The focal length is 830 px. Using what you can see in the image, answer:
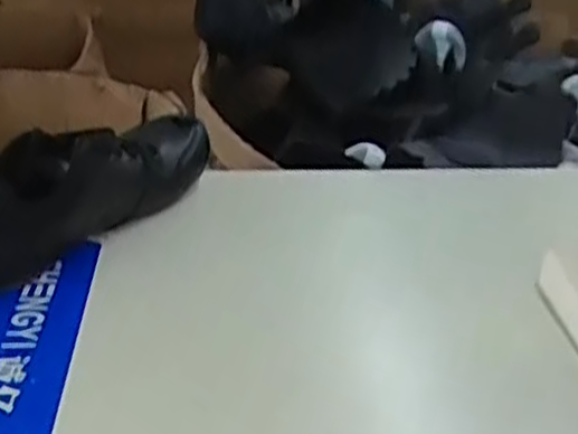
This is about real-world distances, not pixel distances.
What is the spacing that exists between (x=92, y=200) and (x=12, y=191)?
0.065 metres

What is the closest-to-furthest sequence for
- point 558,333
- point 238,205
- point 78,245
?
point 558,333
point 78,245
point 238,205

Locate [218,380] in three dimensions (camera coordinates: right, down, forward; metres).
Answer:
(-0.065, 0.152, 0.773)

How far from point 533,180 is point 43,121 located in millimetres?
787

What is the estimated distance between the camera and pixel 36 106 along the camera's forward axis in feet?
4.168

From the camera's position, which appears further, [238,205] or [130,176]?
[238,205]

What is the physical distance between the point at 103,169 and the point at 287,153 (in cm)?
44.3

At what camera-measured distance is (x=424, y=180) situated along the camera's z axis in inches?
31.53

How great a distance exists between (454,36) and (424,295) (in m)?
0.441

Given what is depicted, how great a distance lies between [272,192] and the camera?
78.2cm

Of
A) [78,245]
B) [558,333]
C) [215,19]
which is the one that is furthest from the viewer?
[215,19]

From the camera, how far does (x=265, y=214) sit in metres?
0.785

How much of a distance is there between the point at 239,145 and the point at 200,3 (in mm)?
358

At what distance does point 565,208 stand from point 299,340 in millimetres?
294

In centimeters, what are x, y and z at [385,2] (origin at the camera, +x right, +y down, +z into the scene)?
(12.4, -27.6, 107.6)

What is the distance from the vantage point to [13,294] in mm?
596

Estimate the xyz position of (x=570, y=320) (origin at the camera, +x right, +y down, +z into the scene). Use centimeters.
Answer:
(19.1, 7.0, 57.3)

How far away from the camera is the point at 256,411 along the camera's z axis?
30.97 inches

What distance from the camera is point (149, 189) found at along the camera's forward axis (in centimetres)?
68.8

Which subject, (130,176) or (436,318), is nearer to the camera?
(130,176)

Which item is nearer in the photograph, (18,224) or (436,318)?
(18,224)

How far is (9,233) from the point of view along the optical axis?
602 millimetres

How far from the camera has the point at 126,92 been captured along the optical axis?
1216 millimetres
